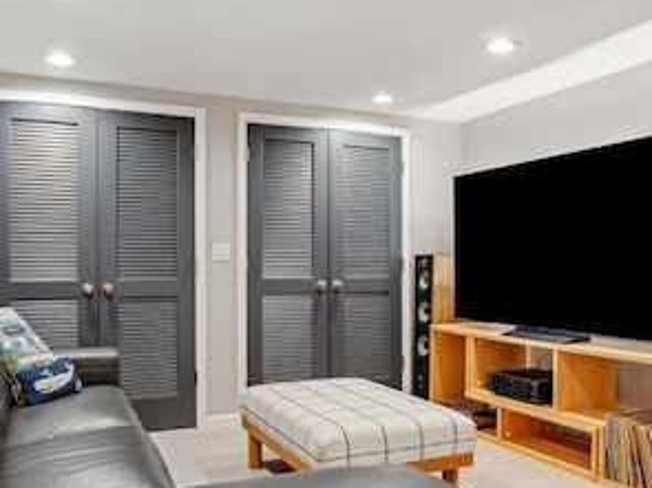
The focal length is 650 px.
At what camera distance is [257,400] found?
10.7 feet

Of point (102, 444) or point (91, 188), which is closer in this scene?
point (102, 444)

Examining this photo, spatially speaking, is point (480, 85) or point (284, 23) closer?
point (284, 23)

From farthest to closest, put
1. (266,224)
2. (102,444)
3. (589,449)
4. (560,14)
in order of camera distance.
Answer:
(266,224) → (589,449) → (560,14) → (102,444)

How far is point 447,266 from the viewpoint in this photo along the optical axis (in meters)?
4.73

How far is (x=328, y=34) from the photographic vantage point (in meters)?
3.27

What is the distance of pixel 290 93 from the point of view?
14.6 feet

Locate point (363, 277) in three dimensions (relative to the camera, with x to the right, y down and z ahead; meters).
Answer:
(0.28, 0.25, 4.88)

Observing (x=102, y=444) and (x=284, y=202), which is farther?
(x=284, y=202)

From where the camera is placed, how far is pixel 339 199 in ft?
15.8

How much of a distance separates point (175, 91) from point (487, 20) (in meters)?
2.19

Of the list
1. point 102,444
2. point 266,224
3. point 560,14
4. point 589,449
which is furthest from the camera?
point 266,224

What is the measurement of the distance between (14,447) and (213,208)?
2438 millimetres

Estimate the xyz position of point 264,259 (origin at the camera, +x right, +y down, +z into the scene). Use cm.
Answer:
(-43, 11, 459)

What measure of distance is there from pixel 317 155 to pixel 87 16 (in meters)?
2.04

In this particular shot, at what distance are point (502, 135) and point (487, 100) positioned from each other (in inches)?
13.2

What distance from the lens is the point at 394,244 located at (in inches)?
198

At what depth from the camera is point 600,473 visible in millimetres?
3231

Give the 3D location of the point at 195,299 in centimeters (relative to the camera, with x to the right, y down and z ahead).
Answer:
(-87, 37, 439)

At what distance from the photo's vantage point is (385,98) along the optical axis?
4532 millimetres

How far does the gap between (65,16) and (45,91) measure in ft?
3.80

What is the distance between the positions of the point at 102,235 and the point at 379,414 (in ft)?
7.35

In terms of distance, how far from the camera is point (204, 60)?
3.72 m
